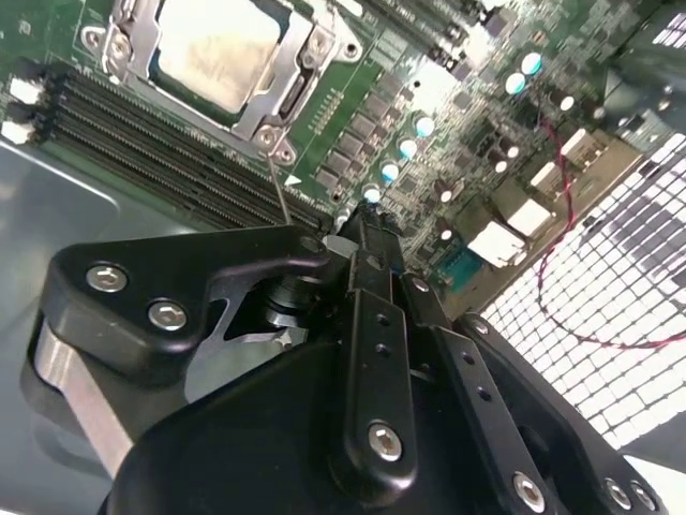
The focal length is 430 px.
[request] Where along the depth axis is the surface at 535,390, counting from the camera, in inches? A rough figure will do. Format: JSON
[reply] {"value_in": 4}
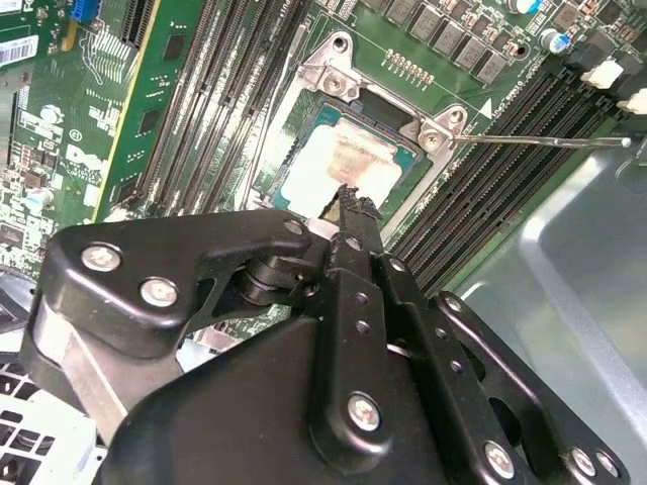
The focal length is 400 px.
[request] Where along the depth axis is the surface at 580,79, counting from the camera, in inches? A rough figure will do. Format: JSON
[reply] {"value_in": 6}
